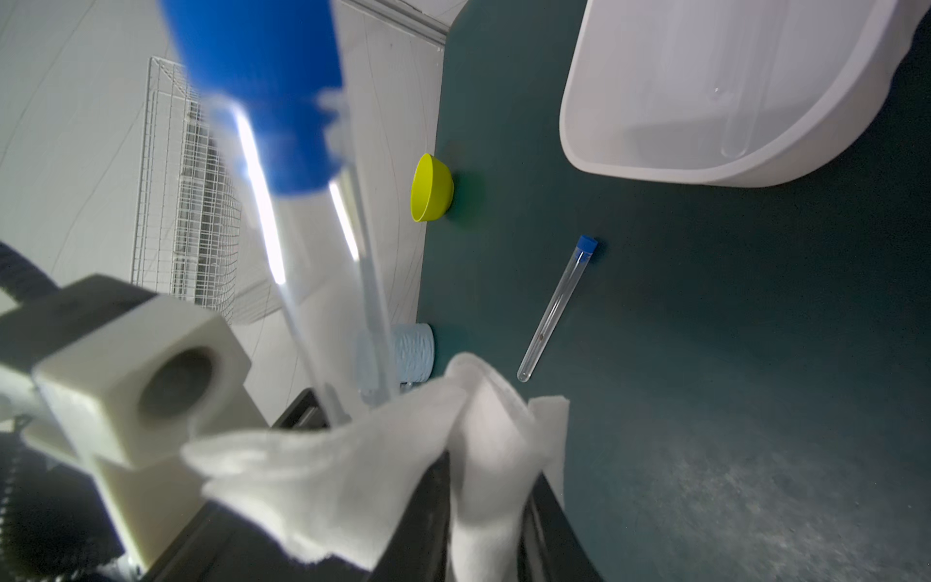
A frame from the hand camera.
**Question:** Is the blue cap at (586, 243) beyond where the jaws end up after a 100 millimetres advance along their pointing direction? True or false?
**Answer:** true

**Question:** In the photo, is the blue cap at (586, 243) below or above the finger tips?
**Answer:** above

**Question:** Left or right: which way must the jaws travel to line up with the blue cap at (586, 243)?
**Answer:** right

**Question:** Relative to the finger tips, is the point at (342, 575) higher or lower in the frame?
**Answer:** lower

